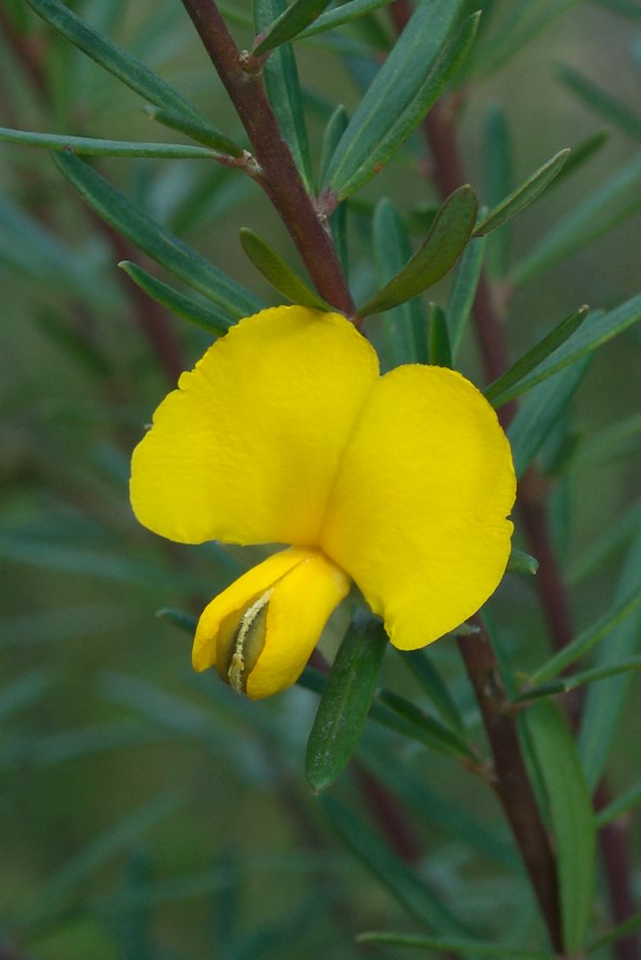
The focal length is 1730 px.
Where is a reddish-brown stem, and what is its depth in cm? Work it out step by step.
Pixel: (513, 776)
Opposite edges: (476, 621), (559, 949)
Apparent size = sqrt((559 - 476)**2 + (949 - 621)**2) = 338 px
Physical size ~ 1.6 cm
Distance = focal length * physical size / apparent size = 1730 * 1.6 / 338 = 8.2 cm
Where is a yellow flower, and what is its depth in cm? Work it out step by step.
Pixel: (327, 491)
Opposite edges: (154, 425), (505, 557)
Apparent size = sqrt((505 - 154)**2 + (557 - 425)**2) = 375 px
Physical size ~ 1.6 cm
Distance = focal length * physical size / apparent size = 1730 * 1.6 / 375 = 7.4 cm
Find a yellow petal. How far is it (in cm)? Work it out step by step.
Pixel: (424, 504)
Opposite edges: (414, 648), (430, 367)
Apparent size = sqrt((430 - 414)**2 + (648 - 367)**2) = 281 px
Physical size ~ 1.2 cm
Distance = focal length * physical size / apparent size = 1730 * 1.2 / 281 = 7.4 cm
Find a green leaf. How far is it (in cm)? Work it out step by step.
Pixel: (566, 818)
Opposite edges: (547, 701), (581, 948)
Apparent size = sqrt((581 - 547)**2 + (948 - 701)**2) = 249 px
Physical size ~ 1.2 cm
Distance = focal length * physical size / apparent size = 1730 * 1.2 / 249 = 8.3 cm
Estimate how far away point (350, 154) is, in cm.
7.6
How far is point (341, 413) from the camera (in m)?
0.073
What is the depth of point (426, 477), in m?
0.072
